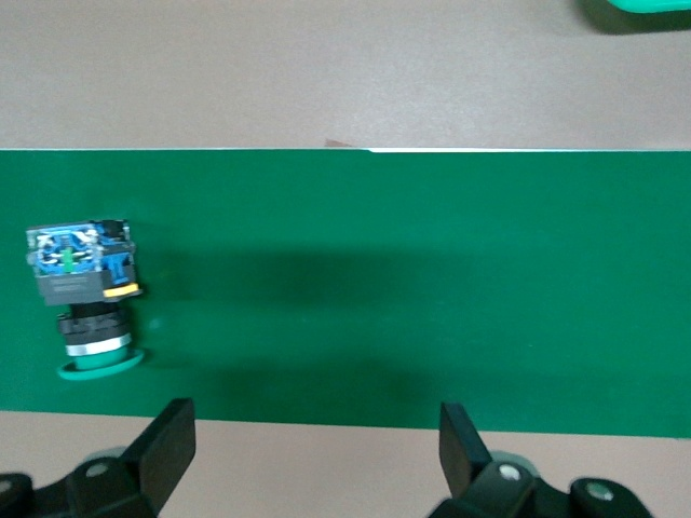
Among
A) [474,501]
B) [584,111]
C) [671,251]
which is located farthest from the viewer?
[584,111]

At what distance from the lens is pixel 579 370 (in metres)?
0.22

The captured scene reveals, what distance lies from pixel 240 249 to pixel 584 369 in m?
0.19

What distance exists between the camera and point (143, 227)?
0.717ft

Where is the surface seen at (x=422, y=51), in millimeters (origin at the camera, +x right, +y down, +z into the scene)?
(47, -132, 261)

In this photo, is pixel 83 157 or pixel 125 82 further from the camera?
pixel 125 82

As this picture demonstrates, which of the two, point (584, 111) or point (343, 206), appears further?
point (584, 111)

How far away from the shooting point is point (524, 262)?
20.9 centimetres

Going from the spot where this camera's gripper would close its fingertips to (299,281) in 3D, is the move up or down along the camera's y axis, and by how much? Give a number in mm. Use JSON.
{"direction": "up", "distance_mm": 49}

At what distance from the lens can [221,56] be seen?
270mm

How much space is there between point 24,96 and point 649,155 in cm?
38.0

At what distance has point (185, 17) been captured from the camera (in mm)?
267

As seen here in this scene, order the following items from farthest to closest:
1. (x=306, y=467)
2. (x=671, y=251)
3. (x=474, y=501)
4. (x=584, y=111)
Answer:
(x=306, y=467), (x=584, y=111), (x=671, y=251), (x=474, y=501)

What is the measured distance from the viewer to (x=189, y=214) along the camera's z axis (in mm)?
216

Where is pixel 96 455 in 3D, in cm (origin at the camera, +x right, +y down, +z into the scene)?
(-19.8, 15.4, 32.5)

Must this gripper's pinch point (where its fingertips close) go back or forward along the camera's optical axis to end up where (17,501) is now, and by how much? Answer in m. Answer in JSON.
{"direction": "back", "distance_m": 0.069}

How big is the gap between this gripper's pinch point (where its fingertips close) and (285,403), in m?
0.07

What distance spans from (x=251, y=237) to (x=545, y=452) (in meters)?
0.26

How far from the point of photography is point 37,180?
217 millimetres

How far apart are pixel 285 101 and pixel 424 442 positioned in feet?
0.85

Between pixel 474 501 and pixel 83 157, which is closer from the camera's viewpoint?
pixel 474 501

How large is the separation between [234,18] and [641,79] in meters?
0.26

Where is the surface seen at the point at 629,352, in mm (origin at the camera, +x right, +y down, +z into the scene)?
(145, 47, 213)

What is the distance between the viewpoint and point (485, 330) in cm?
21.6

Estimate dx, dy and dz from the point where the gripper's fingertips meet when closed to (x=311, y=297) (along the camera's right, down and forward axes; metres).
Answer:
(-0.008, -0.041, 0.056)

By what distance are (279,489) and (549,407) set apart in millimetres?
214

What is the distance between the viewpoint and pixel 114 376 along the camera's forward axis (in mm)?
235
